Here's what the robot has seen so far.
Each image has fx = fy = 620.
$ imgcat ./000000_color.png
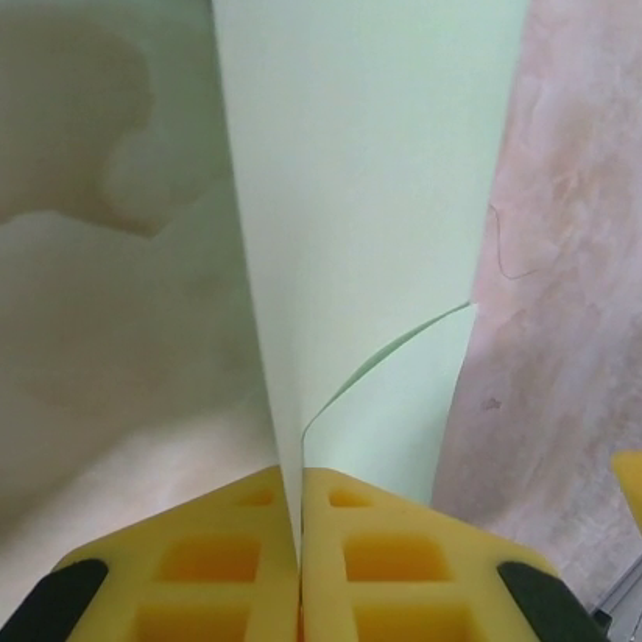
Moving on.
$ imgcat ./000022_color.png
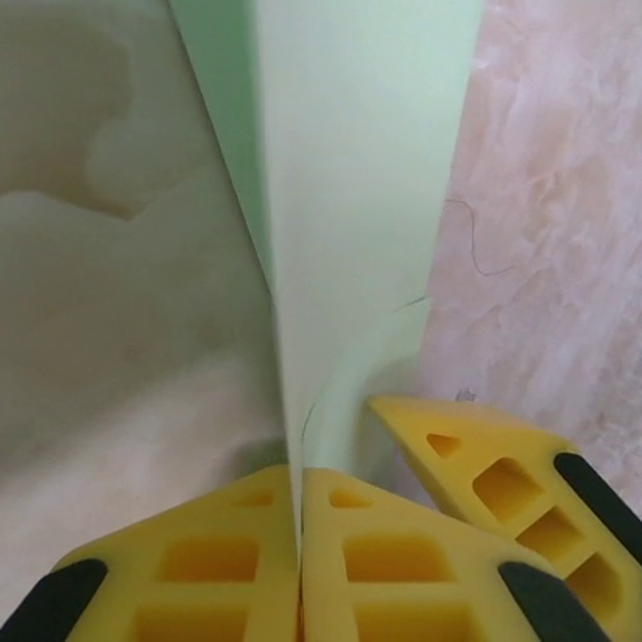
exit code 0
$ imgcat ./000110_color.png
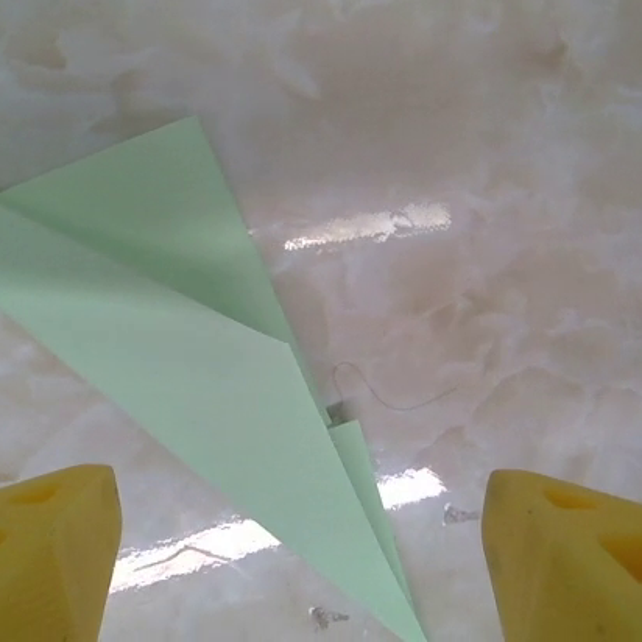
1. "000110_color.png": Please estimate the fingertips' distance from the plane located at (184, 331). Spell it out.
three inches
